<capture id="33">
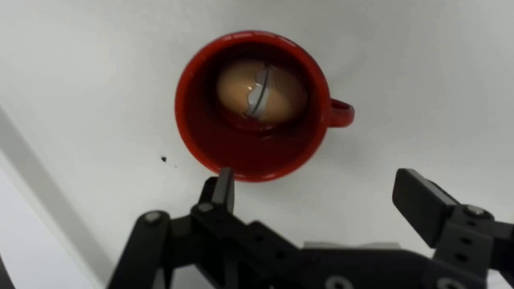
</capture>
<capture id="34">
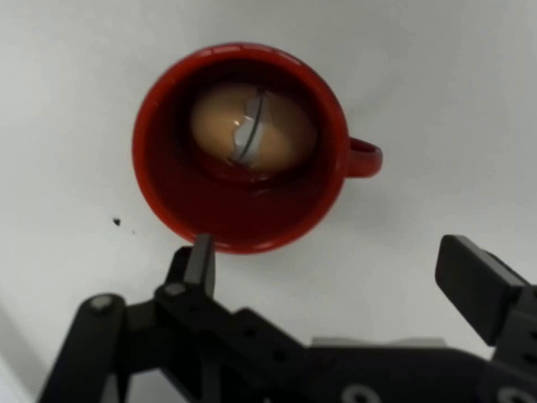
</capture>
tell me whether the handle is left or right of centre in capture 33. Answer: right
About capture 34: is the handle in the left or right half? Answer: right
